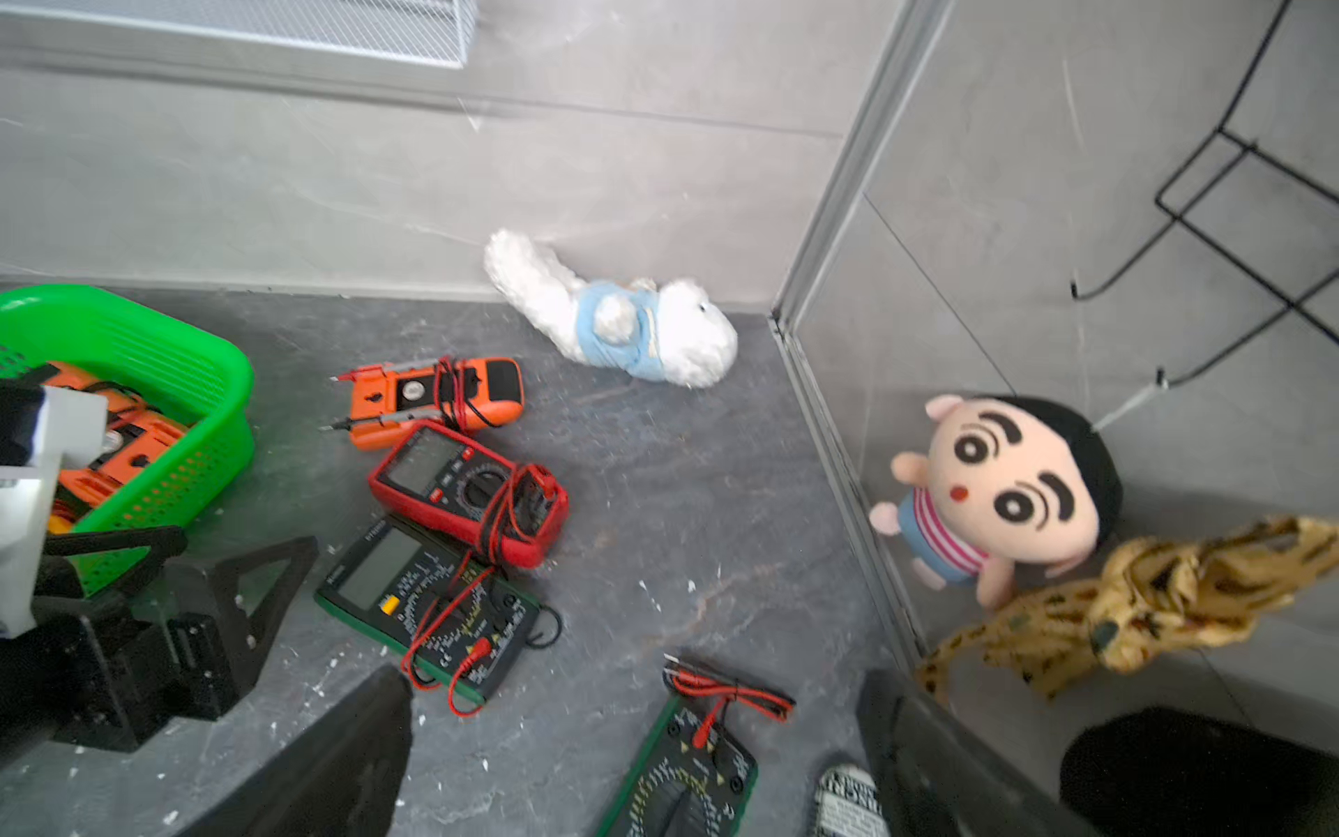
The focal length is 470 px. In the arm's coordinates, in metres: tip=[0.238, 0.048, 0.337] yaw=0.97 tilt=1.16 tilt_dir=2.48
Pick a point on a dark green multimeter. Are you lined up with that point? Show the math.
Dark green multimeter: at (428, 602)
Going straight down, the gripper lands at: (582, 793)
Gap right in the image: about -0.134 m
Gap up in the image: about 0.111 m
Image right, in the arm's axes = (cos(yaw), sin(yaw)) = (cos(0.97), sin(0.97)) = (0.565, 0.825)
Image up, in the arm's axes = (-sin(yaw), cos(yaw)) = (-0.825, 0.565)
Move = gap right * image right + gap up * image up = -0.134 * (0.565, 0.825) + 0.111 * (-0.825, 0.565) = (-0.167, -0.048) m
New position = tip + move = (0.238, 0.048) + (-0.167, -0.048) = (0.071, 0.000) m
Distance to move = sqrt((-0.167)^2 + (-0.048)^2) = 0.174 m
Lined up (within 0.02 m)? 0.174 >= 0.02, so no
